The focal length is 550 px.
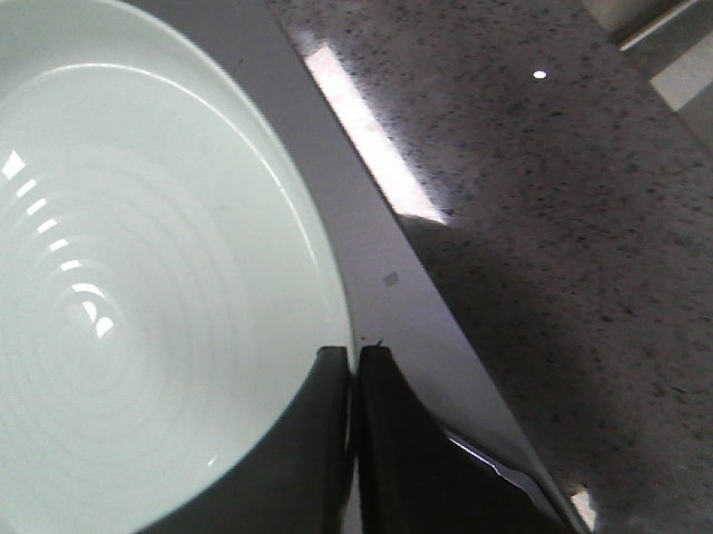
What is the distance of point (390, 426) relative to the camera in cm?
8.4

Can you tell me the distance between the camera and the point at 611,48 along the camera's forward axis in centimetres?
23.0

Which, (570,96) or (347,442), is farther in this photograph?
(570,96)

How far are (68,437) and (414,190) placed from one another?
0.163 m

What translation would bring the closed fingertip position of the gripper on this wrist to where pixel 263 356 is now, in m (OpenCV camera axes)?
(-0.023, -0.004, 0.014)

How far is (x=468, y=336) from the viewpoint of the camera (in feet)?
0.758

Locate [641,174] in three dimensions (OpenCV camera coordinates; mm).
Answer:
(110, -29, 216)

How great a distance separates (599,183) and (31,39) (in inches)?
7.82

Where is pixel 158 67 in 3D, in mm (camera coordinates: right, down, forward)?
(-49, -45, 137)

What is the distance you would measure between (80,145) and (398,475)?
0.406 feet

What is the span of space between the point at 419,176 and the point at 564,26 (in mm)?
88

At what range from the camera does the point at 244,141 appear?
0.132 m

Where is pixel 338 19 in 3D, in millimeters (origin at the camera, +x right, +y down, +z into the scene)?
(-10, -116, 281)

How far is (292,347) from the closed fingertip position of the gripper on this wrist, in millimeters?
20

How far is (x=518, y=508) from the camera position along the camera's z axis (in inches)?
2.50

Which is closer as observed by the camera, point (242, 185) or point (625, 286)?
point (242, 185)

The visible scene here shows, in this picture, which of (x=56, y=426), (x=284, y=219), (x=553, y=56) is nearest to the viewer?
(x=284, y=219)

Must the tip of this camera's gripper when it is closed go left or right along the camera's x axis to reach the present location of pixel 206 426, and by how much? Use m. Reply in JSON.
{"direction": "left", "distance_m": 0.038}

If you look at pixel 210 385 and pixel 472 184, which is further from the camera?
pixel 472 184

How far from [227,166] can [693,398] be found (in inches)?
7.02

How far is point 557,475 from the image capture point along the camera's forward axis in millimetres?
210

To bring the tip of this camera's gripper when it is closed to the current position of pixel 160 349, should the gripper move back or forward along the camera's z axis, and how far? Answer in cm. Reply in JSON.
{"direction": "forward", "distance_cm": 2.3}

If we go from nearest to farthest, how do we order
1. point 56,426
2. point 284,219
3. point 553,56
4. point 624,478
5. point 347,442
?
1. point 347,442
2. point 284,219
3. point 56,426
4. point 624,478
5. point 553,56

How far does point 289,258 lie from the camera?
0.130 meters

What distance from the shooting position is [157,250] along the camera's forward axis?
0.142 metres

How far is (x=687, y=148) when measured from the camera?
0.696 ft

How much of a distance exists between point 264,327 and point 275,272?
0.014 m
